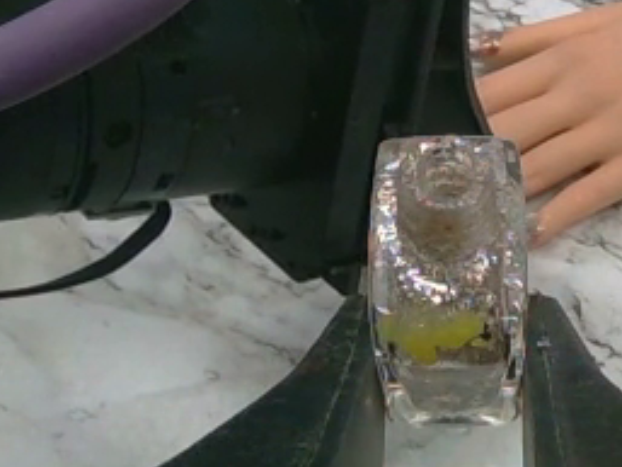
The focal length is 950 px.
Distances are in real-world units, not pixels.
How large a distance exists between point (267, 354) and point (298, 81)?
0.454ft

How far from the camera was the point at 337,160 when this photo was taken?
0.229m

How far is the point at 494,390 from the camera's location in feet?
0.413

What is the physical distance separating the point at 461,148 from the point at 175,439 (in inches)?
8.87

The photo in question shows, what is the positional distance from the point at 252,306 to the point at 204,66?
6.09 inches

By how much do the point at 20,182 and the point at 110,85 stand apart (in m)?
0.025

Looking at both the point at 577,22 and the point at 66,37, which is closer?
the point at 66,37

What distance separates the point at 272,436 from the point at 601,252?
26.8 cm

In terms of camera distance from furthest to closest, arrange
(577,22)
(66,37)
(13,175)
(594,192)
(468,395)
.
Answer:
(577,22) → (594,192) → (13,175) → (468,395) → (66,37)

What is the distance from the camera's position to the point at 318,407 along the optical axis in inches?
4.08

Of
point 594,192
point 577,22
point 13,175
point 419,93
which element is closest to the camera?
point 13,175

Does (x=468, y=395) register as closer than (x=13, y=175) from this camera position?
Yes

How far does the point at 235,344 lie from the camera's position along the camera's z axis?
1.118 feet

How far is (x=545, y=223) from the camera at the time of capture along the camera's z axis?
1.110 ft

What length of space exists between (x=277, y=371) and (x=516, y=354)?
0.217 meters

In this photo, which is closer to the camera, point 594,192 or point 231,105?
point 231,105

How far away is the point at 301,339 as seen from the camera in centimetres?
33.8

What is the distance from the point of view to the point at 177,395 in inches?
13.11

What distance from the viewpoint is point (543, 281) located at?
336 millimetres

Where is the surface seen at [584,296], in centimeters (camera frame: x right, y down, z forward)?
(9.7, 2.3, 33.0)

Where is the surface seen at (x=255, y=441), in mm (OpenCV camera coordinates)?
(-5, 20, 95)

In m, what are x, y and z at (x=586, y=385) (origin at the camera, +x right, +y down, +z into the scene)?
(0.031, 0.017, 0.103)

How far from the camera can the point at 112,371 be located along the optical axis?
342mm
